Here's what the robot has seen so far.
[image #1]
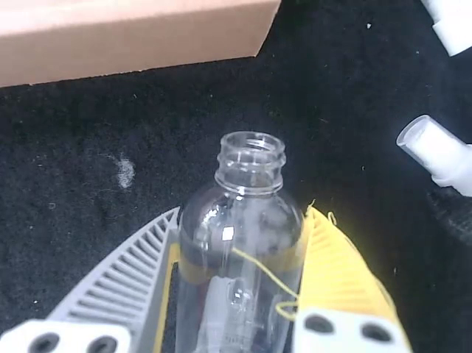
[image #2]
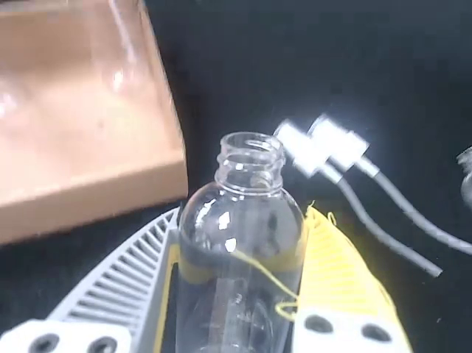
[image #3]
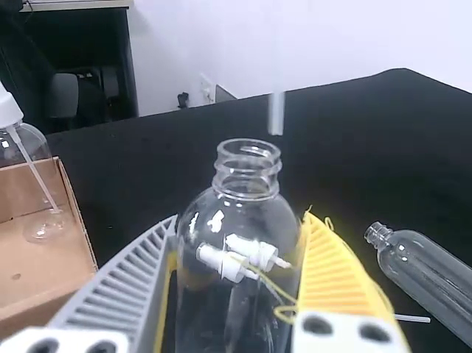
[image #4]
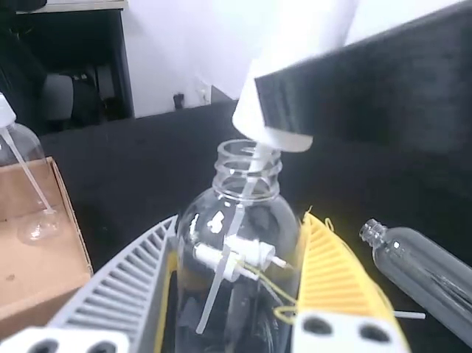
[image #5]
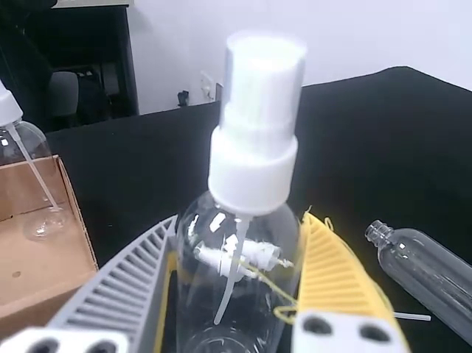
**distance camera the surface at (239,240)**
Approx. 98 millimetres

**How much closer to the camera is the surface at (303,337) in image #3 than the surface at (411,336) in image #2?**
135 millimetres

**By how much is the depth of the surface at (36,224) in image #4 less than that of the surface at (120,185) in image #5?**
75 millimetres

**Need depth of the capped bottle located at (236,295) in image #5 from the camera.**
Approx. 104 millimetres

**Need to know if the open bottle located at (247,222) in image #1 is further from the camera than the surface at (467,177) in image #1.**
No

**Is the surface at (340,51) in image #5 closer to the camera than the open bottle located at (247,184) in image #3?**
No

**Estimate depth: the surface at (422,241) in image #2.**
Approx. 236 millimetres

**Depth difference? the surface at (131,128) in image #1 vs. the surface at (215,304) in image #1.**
Approx. 52 millimetres

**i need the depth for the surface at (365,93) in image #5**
Approx. 629 millimetres

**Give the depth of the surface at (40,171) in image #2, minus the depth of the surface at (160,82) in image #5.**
-1405 millimetres

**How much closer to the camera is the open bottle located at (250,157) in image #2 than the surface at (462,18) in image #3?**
528 millimetres

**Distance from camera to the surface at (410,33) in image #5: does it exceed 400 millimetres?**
Yes

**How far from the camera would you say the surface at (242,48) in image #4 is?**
Approx. 1161 millimetres

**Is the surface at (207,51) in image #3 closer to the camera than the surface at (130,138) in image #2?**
No

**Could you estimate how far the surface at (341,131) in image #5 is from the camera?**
Approx. 491 millimetres

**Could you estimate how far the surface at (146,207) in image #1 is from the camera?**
Approx. 157 millimetres

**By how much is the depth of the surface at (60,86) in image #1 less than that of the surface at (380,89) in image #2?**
147 millimetres

